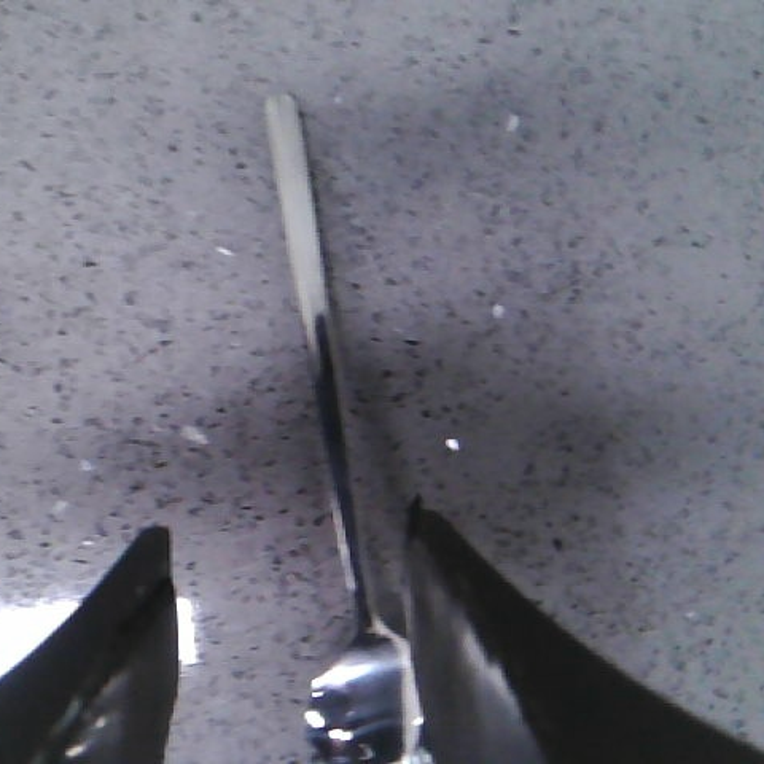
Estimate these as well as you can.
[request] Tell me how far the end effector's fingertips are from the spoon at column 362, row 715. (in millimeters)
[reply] 102
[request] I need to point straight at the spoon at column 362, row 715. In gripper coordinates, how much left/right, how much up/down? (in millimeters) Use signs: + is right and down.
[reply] 18, 82
